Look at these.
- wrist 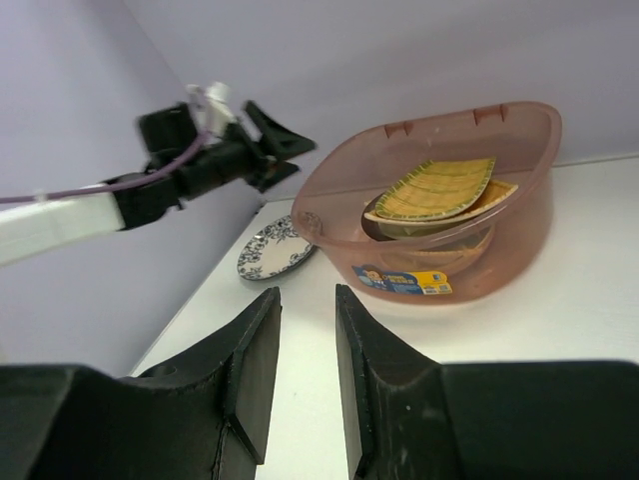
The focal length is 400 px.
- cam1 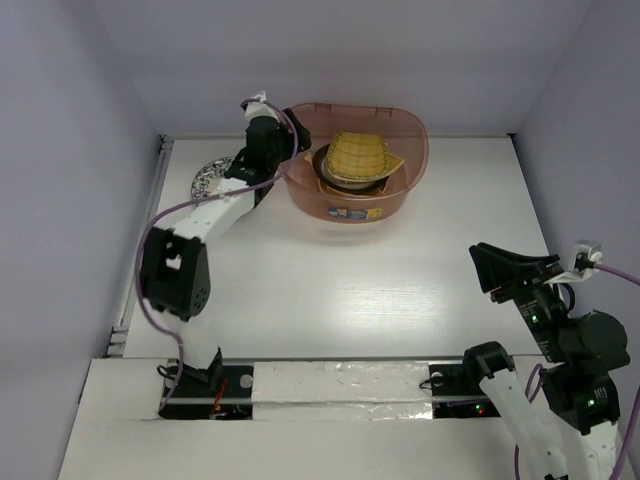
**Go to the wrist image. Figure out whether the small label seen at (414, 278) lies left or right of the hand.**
right

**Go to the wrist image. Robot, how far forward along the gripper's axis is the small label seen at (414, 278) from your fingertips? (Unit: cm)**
22.6

